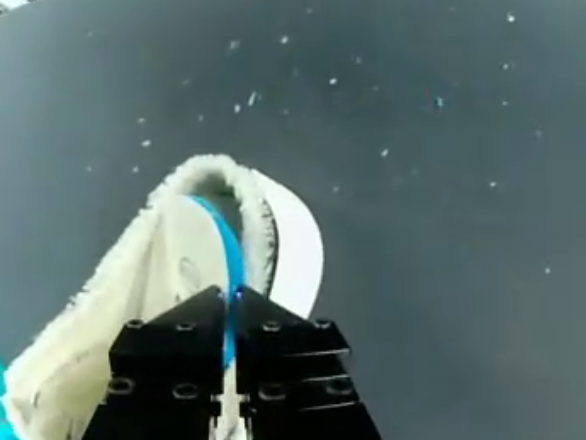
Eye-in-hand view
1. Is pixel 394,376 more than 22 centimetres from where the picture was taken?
No.
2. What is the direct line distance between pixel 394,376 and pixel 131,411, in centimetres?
About 12.4 centimetres, straight-line.
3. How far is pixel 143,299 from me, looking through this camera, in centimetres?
Depth: 12.9 centimetres.
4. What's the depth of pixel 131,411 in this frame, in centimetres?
6.4 centimetres from the camera.
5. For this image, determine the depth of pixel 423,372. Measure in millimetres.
Approximately 148 millimetres.
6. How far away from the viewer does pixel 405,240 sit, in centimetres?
15.5 centimetres or so.
